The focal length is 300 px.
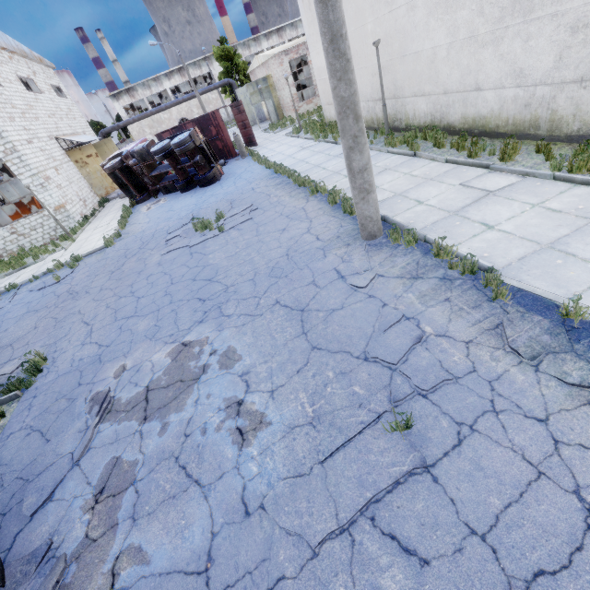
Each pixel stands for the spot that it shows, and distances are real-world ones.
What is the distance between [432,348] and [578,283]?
2.20 m

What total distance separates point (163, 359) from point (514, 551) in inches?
216

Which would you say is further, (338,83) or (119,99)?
(119,99)

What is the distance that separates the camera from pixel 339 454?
3.28 meters

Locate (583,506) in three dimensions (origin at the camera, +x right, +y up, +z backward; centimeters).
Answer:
(234, -172, -240)

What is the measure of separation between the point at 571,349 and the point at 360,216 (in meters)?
4.16

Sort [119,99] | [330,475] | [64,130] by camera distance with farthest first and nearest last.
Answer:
[119,99] > [64,130] > [330,475]

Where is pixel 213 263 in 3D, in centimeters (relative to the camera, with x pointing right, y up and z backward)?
(-233, 91, -844)

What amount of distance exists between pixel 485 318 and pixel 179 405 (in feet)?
15.5

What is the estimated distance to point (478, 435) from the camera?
3.02 metres

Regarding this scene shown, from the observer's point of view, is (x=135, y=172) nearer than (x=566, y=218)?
No

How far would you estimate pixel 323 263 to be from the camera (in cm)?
654

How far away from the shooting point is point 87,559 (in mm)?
3320

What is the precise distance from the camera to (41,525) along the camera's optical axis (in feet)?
12.5

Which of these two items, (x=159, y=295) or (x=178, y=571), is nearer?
(x=178, y=571)

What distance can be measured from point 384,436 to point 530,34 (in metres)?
9.62

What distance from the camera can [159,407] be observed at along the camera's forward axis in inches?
188

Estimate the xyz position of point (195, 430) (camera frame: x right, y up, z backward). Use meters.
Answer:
(-1.41, -1.92, -4.20)

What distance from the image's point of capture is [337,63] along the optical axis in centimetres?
477

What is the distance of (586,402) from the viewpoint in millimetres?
2943

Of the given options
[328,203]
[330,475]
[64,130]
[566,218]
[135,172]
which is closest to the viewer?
[330,475]

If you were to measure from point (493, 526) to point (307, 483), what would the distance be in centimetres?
168

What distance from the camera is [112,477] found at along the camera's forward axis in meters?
4.04
